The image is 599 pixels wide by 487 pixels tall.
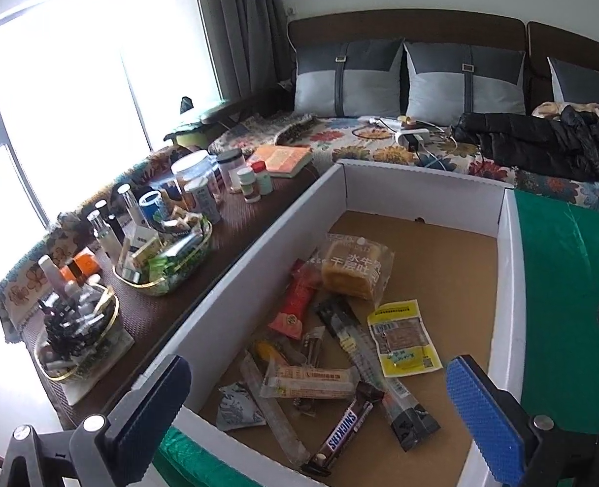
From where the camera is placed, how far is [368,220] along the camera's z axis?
547 millimetres

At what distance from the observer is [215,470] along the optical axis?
24.7 centimetres

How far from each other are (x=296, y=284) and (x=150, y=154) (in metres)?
1.12

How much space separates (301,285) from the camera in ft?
1.34

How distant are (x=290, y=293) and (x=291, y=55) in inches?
65.32

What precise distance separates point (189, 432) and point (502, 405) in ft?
0.73

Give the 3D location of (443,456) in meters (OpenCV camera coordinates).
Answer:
(0.138, 0.205, 0.217)

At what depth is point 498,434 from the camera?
0.06m

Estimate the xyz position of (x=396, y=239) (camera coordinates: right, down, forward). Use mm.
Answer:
(162, -8, 489)

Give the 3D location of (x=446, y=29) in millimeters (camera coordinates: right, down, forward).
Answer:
(673, -1044, 1059)

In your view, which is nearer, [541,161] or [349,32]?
[541,161]

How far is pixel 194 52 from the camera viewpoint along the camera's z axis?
1.49 metres

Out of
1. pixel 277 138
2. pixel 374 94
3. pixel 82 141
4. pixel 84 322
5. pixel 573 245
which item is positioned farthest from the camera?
pixel 82 141

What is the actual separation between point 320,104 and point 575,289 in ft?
4.46

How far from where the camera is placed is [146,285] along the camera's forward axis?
0.56m

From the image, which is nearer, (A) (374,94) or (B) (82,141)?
(A) (374,94)

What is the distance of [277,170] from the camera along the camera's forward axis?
93.2 centimetres

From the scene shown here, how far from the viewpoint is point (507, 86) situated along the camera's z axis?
954mm

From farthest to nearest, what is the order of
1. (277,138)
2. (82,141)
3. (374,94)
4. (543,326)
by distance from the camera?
(82,141) → (374,94) → (277,138) → (543,326)

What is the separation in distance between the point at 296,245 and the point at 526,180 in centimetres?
80.8

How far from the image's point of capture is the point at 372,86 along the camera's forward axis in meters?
1.27

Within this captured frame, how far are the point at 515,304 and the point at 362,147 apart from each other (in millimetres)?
907

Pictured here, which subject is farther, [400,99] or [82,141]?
[82,141]
